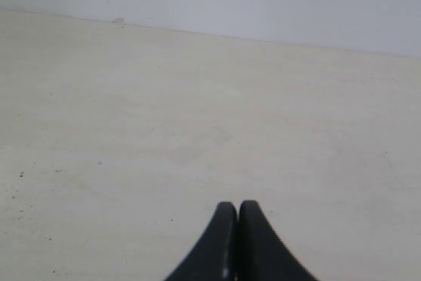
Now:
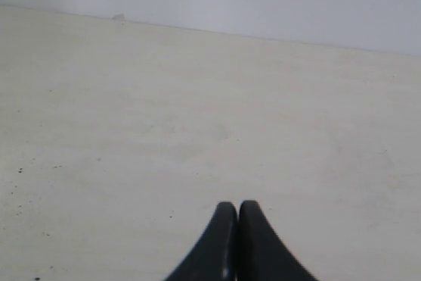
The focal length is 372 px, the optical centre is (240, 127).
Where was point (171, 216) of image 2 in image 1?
[172, 220]
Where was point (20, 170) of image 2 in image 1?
[21, 175]
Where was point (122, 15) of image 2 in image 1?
[121, 18]
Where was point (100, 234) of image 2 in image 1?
[101, 238]
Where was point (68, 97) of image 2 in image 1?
[68, 101]
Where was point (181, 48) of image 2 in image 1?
[180, 50]
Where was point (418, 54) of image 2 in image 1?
[417, 56]
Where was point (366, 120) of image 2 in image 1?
[366, 122]
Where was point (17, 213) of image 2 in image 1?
[19, 218]
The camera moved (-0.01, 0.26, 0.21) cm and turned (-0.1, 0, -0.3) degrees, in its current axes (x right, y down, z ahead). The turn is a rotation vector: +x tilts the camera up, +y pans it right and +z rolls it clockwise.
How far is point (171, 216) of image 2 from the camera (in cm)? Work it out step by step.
Same point in image 1: (172, 220)
Lens distortion: small
With the camera's turn undone = (172, 220) rotated by (0.1, 0, 0.3) degrees = (172, 219)
Shift in y = 219 - 216 = 3 px, too small to triangulate
Depth by eye ~ 33.4 cm
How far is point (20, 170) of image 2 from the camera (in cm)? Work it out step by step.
Same point in image 1: (21, 175)
Lens distortion: small
With the camera's turn undone = (21, 175) rotated by (0.1, 0, 0.3) degrees = (21, 173)
Shift in y = 173 - 170 = 3 px, too small to triangulate
Depth by eye ~ 35.7 cm
